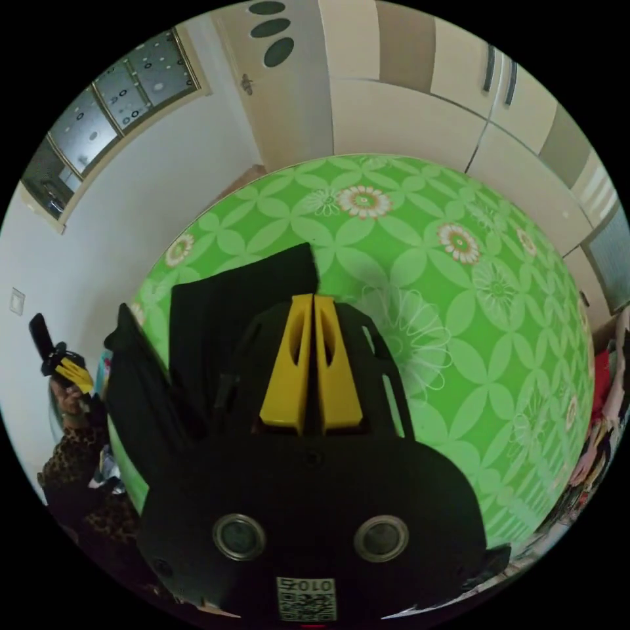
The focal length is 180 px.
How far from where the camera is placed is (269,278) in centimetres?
23.2

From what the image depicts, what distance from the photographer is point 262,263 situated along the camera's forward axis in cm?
23.8

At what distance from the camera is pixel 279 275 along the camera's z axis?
231mm

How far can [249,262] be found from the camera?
0.24 meters

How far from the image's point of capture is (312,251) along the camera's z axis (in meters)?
0.23

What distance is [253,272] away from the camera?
0.780ft

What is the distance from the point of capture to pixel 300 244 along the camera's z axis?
0.24m

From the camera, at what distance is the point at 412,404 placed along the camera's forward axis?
0.18 meters
